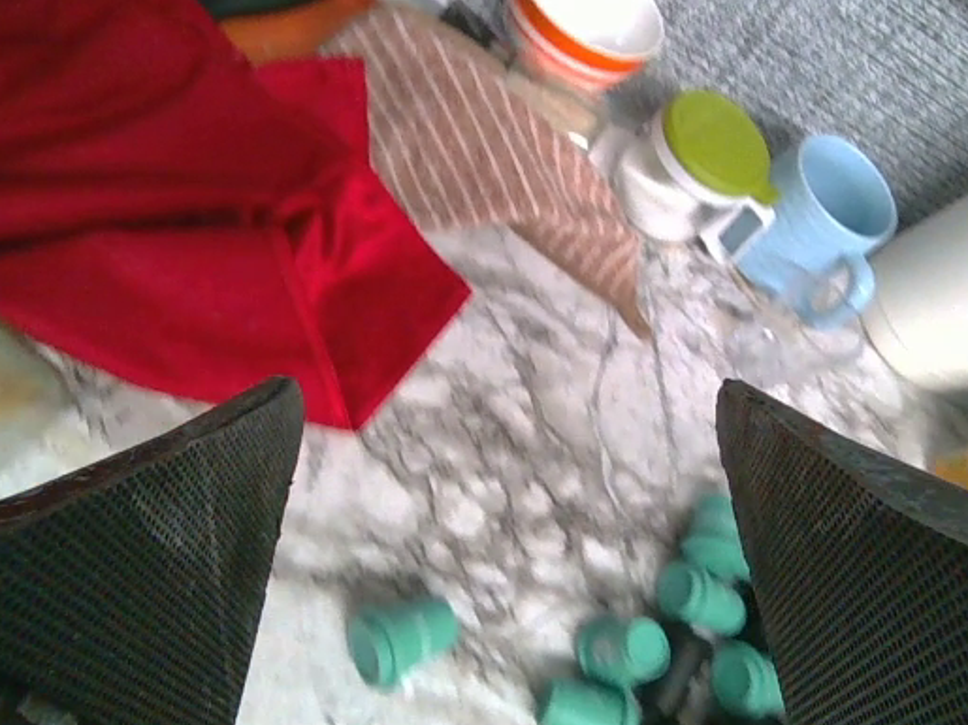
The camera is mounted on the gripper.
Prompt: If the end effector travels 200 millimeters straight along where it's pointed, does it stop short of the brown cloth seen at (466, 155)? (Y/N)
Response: Y

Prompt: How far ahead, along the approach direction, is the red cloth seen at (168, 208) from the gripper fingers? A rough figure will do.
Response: 19 centimeters

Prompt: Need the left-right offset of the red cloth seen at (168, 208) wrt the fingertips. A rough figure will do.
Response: 16 centimeters to the left

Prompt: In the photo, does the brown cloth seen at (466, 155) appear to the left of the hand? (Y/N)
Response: Y

